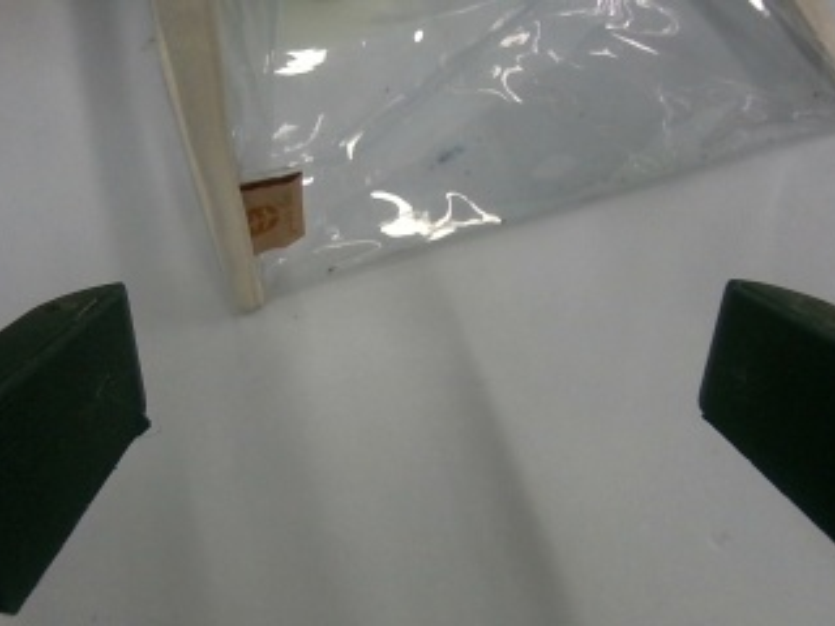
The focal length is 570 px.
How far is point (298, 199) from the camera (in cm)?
15.8
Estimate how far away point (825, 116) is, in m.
0.21
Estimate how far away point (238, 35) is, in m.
0.24
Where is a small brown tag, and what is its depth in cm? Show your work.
Location: (275, 194)
Opposite edges: (250, 219), (301, 208)
Span in the image = √((301 - 250)² + (219 - 208)²) = 52 px
True span ≈ 1.5 cm
Distance = focal length · true span / span in the image = 570 · 1.5 / 52 = 16.4 cm
